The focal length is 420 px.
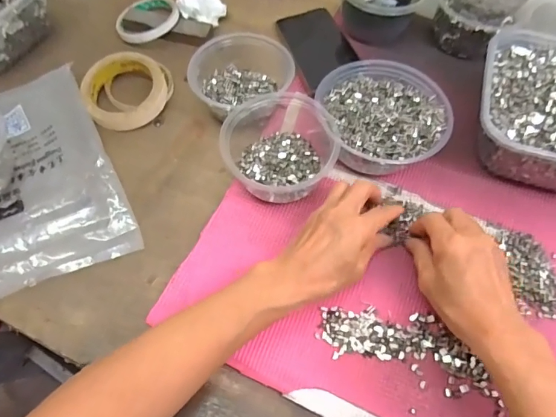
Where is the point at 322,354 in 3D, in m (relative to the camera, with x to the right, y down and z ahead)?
(0.039, 0.129, 0.366)

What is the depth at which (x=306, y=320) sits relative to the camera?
381mm

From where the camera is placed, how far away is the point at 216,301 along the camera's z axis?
32.2 cm

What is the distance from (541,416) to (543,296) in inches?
5.83

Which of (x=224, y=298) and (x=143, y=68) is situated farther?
(x=143, y=68)

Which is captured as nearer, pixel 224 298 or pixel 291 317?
pixel 224 298

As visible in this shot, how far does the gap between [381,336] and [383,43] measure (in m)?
0.391

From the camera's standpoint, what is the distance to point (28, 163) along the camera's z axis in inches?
18.27

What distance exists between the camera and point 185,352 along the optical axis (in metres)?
0.303

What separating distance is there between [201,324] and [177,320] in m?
0.020

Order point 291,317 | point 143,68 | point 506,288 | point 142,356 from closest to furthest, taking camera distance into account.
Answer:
point 142,356, point 506,288, point 291,317, point 143,68

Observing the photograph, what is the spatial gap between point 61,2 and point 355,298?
0.572 metres

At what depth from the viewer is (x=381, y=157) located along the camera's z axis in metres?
0.418

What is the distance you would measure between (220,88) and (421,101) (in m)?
0.224

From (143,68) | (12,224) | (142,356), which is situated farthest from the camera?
(143,68)

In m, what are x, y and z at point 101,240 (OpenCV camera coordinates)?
(-0.181, 0.033, 0.421)

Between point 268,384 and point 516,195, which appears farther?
point 516,195

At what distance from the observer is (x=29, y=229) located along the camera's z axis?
0.424 m

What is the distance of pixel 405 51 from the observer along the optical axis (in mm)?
574

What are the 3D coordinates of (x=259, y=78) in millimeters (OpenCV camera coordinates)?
(-22, -157, 509)

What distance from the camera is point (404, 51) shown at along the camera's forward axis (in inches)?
22.57

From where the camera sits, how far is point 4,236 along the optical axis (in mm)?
419
